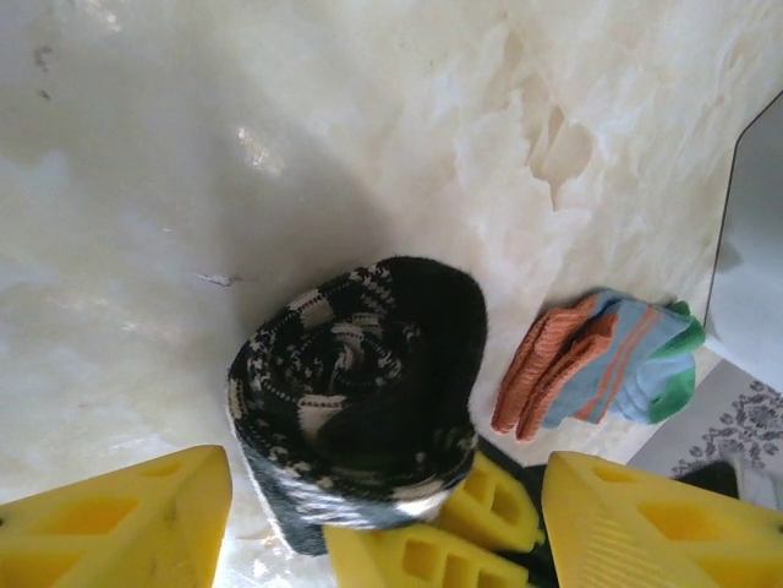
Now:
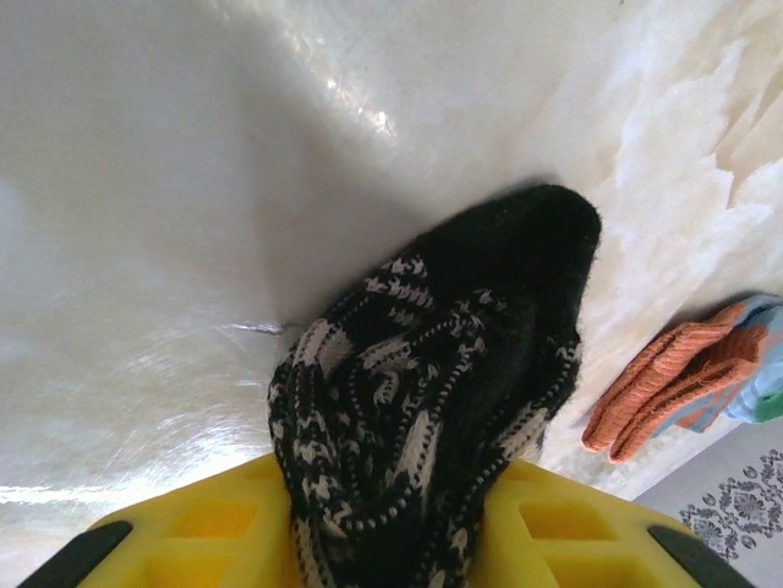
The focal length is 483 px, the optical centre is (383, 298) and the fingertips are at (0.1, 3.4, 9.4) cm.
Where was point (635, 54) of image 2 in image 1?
[449, 94]
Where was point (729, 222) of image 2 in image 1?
[560, 222]
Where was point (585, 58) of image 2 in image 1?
[416, 96]
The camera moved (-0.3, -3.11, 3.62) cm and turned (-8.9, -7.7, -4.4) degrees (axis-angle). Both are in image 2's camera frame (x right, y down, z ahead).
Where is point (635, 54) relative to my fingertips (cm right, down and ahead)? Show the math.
Same point in image 1: (449, 94)
Lens distortion: small
Corrected for the turn = (449, 94) rotated by (8.9, 7.7, 4.4) degrees = (546, -1)
Shift in x = 546 - 635 = -89 px
Pixels from centre = 546 - 383 = 163 px
Depth = (focal length * move right - pixels from centre * move ahead) / shift = (483 * (-0.3) - 163 * 3.62) / (-89) = (-144.9 - 590.06) / (-89) = -734.96 / (-89) = 8.3 cm
Right of the camera = (x - centre x) * depth / focal length = (635 - 383) * 8.3 / 483 = 4.3 cm
Down from the camera = (y - centre y) * depth / focal length = (54 - 298) * 8.3 / 483 = -4.2 cm
From the fingertips = (right, down, depth) - fingertips = (4.3, -4.2, 8.3) - (0.1, 3.4, 9.4) = (4.2, -7.6, -1.1) cm
Between the fingers? no
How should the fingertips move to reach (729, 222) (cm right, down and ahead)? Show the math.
Same point in image 1: (560, 222)
Lens distortion: small
Corrected for the turn = (560, 222) rotated by (8.9, 7.7, 4.4) degrees = (655, 153)
Shift in x = 655 - 729 = -74 px
Pixels from centre = 655 - 383 = 272 px
Depth = (focal length * move right - pixels from centre * move ahead) / shift = (483 * (-0.3) - 272 * 3.62) / (-74) = (-144.9 - 984.64) / (-74) = -1129.54 / (-74) = 15.3 cm
Right of the camera = (x - centre x) * depth / focal length = (729 - 383) * 15.3 / 483 = 11.0 cm
Down from the camera = (y - centre y) * depth / focal length = (222 - 298) * 15.3 / 483 = -2.4 cm
From the fingertips = (right, down, depth) - fingertips = (11.0, -2.4, 15.3) - (0.1, 3.4, 9.4) = (10.9, -5.8, 5.9) cm
Between the fingers? no
